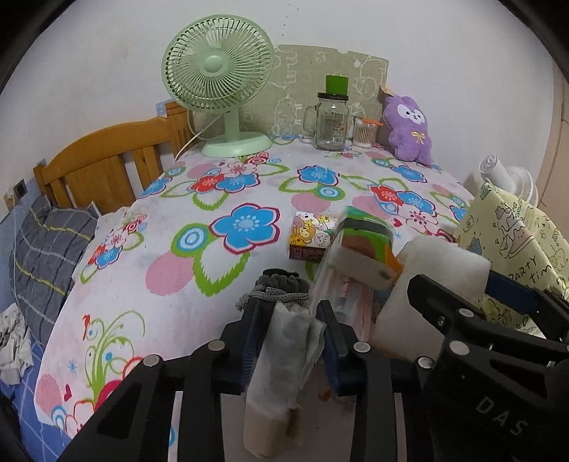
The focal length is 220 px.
The camera is separated from the spot at pixel (219, 104) by 13.4 inches.
Taking depth into account, the spot at pixel (213, 140) and the spot at pixel (219, 104) are 5.8 inches apart.
The camera sees the spot at pixel (251, 401) at a depth of 4.1 inches.
Of the spot at pixel (122, 327) and the spot at pixel (234, 329), the one nearer the lens is the spot at pixel (234, 329).
